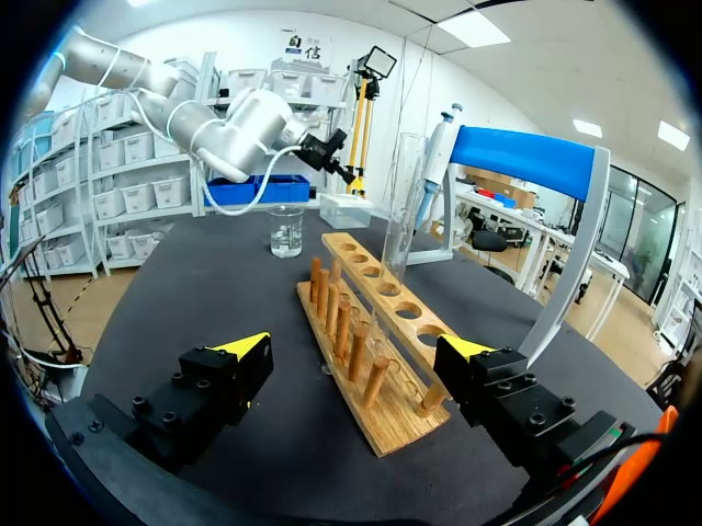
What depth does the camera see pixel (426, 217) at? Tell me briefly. Looks like 3.01m.
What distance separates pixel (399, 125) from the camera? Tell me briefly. 2.37m.
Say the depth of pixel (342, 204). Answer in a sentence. It's 0.55m away.
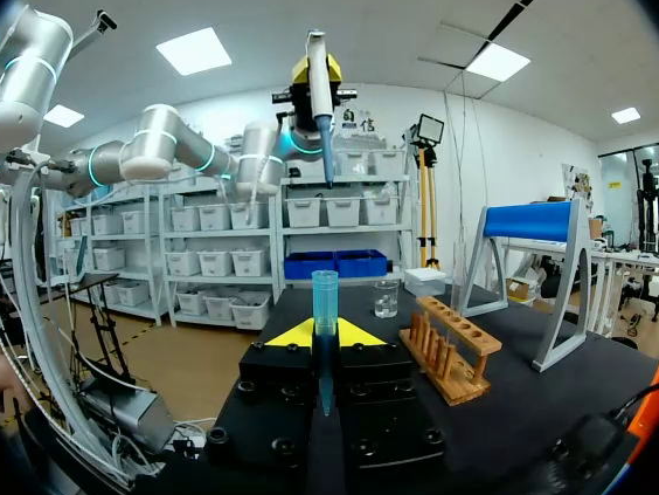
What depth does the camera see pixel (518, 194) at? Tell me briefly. Looks like 2.61m.
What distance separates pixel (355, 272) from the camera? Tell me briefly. 2.00m.
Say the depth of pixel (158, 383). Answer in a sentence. It's 1.16m away.
